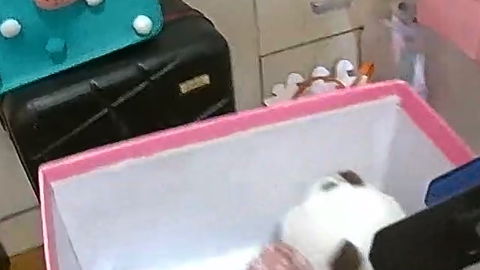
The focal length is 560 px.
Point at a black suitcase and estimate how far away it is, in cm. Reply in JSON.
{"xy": [124, 100], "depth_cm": 80.5}
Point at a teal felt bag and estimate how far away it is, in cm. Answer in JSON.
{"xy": [41, 3], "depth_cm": 66.7}
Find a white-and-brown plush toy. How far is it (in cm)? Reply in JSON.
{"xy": [333, 214], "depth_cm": 27.8}
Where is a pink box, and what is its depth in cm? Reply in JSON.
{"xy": [155, 145], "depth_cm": 27.9}
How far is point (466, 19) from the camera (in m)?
0.812
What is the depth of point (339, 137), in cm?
30.3
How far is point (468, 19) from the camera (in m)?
0.803
